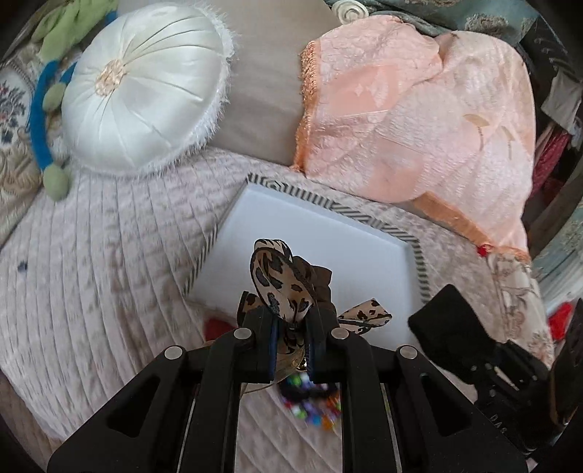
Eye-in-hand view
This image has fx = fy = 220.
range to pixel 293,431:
174 mm
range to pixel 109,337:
177 mm
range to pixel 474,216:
455 mm
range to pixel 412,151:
385 mm
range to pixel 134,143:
277 mm
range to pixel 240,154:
485 mm
